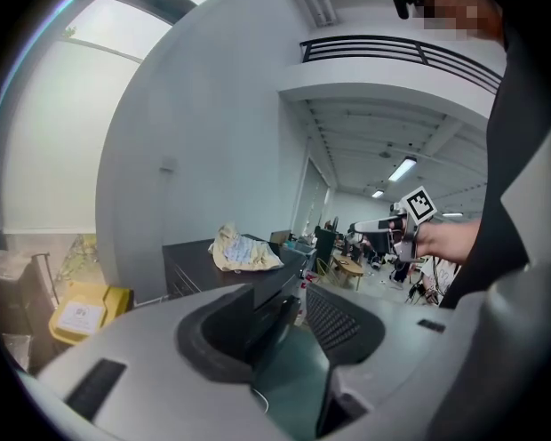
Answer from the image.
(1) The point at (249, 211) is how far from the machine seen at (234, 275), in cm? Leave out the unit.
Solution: 93.8
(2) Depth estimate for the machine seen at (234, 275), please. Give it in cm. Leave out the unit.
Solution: 46.0
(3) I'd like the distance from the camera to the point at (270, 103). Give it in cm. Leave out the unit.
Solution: 114.3
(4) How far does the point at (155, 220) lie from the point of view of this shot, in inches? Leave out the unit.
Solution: 25.3
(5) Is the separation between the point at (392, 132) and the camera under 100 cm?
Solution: nope
